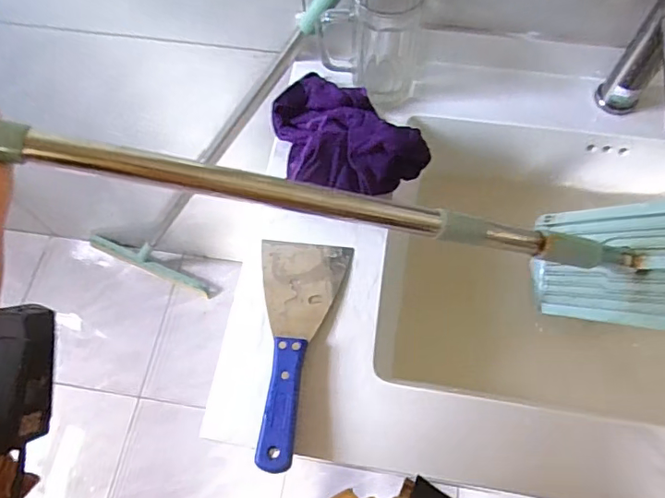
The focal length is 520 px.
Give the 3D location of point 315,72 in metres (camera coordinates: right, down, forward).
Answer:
(-0.021, -0.222, 0.648)

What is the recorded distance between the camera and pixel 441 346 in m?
0.736

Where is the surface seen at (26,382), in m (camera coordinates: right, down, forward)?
(-0.149, 0.065, 0.251)

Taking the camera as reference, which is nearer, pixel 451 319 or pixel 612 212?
pixel 612 212

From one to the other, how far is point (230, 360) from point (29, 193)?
4.002ft

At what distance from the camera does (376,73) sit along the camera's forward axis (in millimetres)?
609

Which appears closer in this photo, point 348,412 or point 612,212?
point 348,412

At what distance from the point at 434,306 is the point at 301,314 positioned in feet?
0.928

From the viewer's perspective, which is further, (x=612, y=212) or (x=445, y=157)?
(x=445, y=157)

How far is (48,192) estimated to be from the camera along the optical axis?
4.779ft

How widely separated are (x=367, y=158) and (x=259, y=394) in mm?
259

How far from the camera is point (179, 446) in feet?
4.147

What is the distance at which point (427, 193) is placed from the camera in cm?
67.6

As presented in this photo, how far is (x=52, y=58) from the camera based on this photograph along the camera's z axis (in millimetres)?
926

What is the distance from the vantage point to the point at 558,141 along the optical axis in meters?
0.636

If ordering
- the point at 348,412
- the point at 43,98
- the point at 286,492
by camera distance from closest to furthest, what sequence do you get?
1. the point at 348,412
2. the point at 43,98
3. the point at 286,492

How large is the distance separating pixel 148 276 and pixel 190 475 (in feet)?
1.746

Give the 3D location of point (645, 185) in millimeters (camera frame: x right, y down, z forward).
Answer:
(398, -81, 656)

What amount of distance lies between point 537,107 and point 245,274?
405 millimetres

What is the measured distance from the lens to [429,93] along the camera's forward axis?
2.119 feet

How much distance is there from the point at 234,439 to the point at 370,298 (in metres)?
0.188

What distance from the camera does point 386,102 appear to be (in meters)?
0.639

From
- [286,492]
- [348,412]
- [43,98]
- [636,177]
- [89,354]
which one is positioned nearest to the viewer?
[348,412]
